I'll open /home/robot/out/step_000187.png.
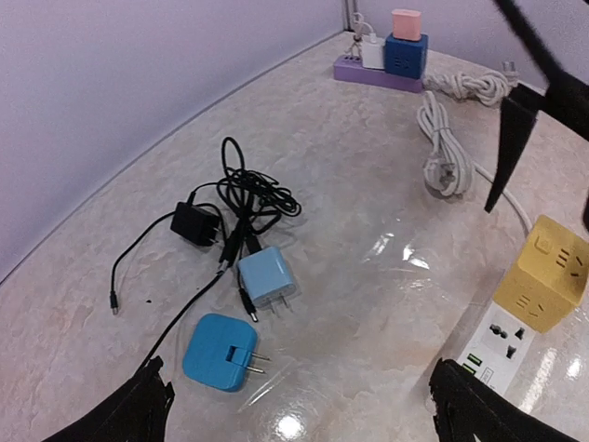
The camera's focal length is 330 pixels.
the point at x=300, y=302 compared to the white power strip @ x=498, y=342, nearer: white power strip @ x=498, y=342
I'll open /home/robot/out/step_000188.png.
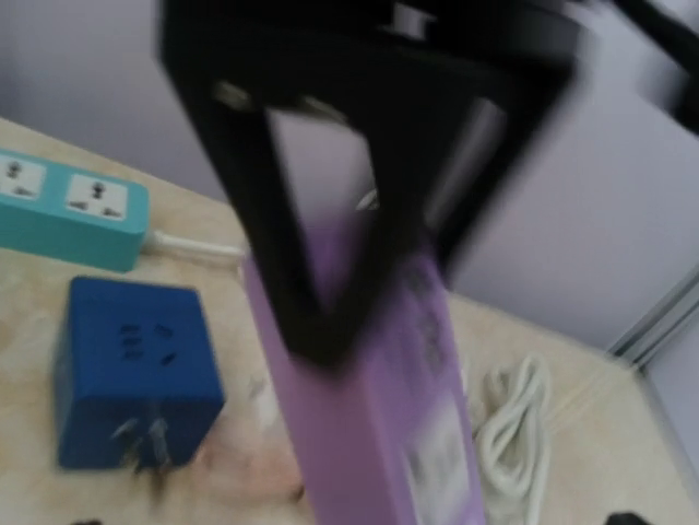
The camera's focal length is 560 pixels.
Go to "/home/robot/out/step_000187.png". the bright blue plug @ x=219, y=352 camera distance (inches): 10.4
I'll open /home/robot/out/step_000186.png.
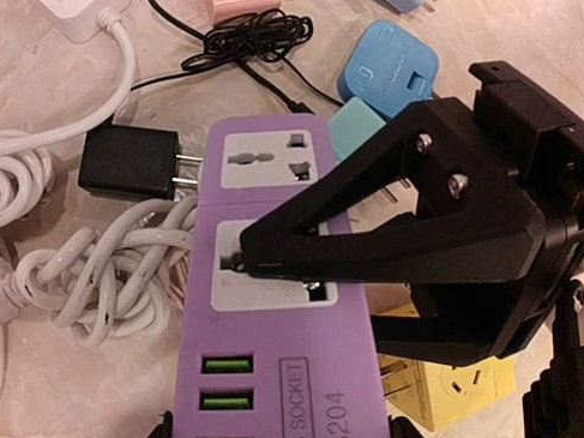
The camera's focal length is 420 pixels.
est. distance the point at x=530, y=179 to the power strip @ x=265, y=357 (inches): 3.3
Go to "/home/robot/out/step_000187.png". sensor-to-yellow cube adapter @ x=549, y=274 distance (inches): 7.0
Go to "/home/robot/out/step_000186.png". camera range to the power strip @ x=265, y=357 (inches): 3.7
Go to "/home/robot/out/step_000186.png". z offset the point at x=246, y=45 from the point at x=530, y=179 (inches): 5.0
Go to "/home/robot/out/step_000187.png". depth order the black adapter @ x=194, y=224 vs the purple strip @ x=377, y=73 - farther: purple strip
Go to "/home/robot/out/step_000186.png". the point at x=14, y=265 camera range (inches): 8.1
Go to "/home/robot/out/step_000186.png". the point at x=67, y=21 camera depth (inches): 7.8
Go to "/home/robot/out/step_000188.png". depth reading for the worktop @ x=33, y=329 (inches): 9.9
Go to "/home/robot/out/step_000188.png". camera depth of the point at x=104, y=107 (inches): 15.9
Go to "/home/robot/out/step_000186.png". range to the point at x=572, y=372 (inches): 3.3
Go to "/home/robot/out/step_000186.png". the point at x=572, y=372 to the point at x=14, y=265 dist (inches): 10.2
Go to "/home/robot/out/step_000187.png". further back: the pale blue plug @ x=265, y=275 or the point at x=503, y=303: pale blue plug @ x=265, y=275
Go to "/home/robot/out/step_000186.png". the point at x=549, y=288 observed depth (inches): 4.4
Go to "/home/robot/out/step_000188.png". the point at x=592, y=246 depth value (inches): 20.6
